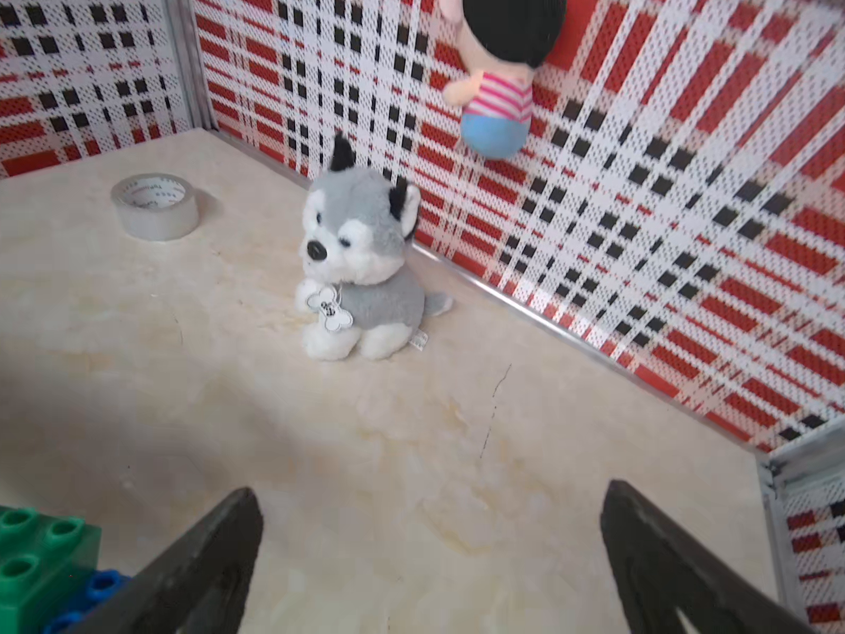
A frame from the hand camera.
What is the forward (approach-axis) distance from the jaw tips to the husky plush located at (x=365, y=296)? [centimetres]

approx. 29.5 cm

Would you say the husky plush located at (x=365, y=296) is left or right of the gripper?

left

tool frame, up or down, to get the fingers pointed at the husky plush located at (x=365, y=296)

down

